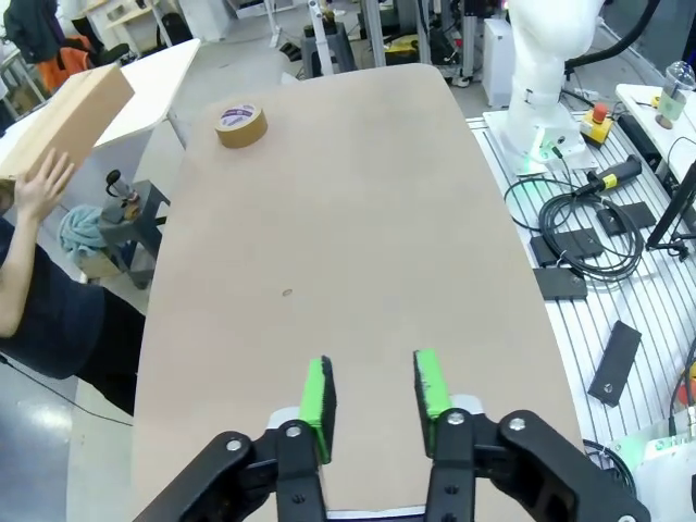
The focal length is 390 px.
**Question:** Need depth of the surface at (513, 402) from the camera.
A) 83.5 centimeters
B) 43.2 centimeters
**Answer:** B

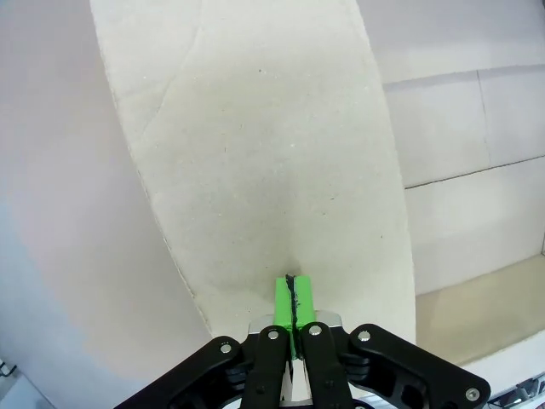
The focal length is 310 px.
**Question:** Need depth of the surface at (140, 102) from the camera.
A) 15.1 centimeters
B) 24.5 centimeters
**Answer:** A

